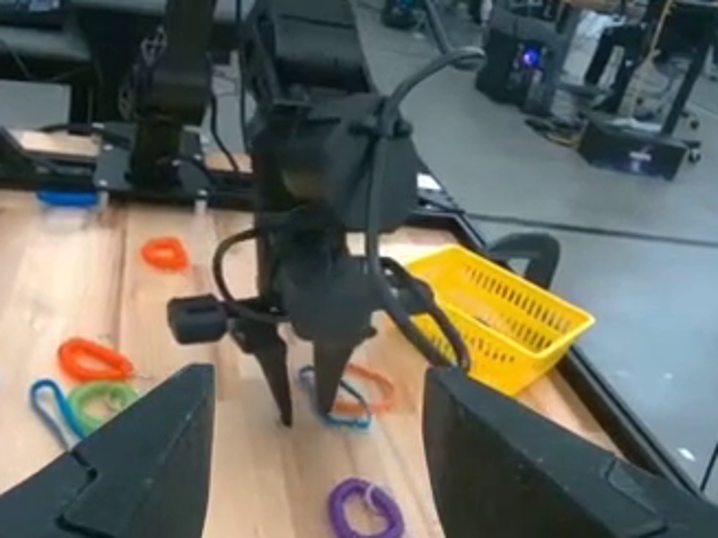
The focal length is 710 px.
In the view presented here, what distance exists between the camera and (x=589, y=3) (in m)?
4.70

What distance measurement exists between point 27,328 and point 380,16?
20.907 ft

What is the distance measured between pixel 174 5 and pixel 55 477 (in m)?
0.66

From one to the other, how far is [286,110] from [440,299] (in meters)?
0.33

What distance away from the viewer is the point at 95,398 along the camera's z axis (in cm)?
47.8

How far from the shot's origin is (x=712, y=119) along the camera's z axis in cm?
562.0

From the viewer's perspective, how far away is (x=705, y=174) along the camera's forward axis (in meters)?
4.62

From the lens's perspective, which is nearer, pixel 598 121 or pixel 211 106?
pixel 211 106

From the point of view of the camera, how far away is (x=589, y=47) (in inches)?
197.18

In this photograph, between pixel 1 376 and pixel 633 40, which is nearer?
pixel 1 376

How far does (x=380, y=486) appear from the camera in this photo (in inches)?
18.89

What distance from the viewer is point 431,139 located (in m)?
4.12

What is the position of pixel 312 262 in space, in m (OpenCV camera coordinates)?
(-0.031, -0.004, 0.452)

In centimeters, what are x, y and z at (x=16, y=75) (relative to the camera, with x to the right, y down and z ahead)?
(-51.1, -28.9, 100.1)

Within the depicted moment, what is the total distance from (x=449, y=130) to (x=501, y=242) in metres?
3.63

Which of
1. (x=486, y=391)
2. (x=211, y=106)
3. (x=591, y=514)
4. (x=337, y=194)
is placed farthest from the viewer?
(x=211, y=106)

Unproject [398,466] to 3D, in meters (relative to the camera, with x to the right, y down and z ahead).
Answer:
(0.025, 0.137, 0.502)

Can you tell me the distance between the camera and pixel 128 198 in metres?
0.76

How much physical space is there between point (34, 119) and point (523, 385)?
0.79 metres

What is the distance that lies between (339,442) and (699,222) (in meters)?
3.73

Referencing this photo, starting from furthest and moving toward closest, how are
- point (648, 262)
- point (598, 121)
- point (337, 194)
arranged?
point (598, 121) → point (648, 262) → point (337, 194)

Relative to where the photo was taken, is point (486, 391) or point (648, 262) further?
point (648, 262)

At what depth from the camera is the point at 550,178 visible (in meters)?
3.92
